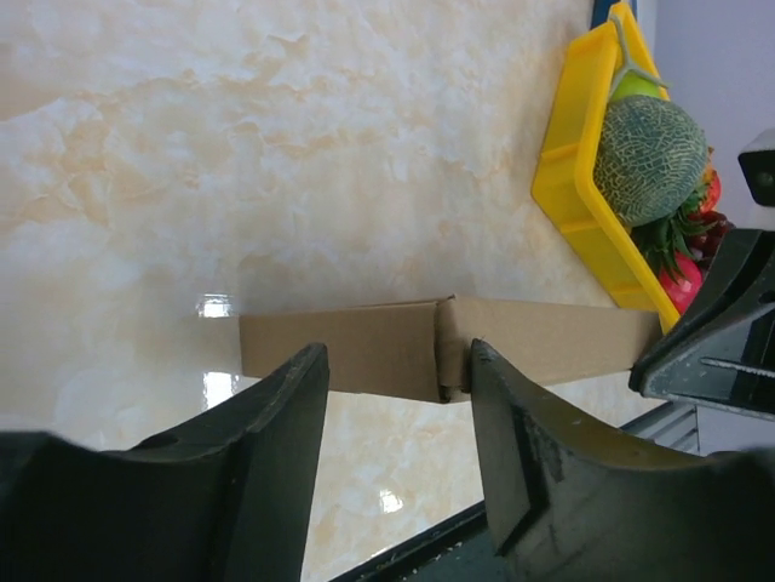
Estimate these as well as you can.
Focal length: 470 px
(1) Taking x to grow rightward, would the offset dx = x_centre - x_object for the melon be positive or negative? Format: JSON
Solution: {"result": "negative"}
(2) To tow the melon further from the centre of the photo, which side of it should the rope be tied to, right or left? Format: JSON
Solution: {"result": "right"}
